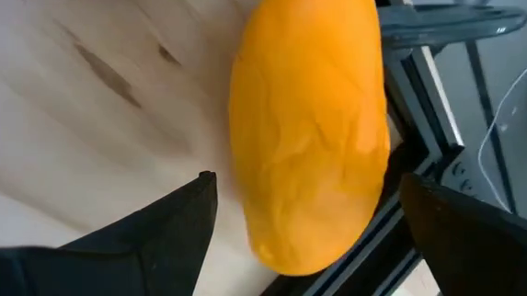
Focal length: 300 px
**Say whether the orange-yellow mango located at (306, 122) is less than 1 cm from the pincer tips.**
nope

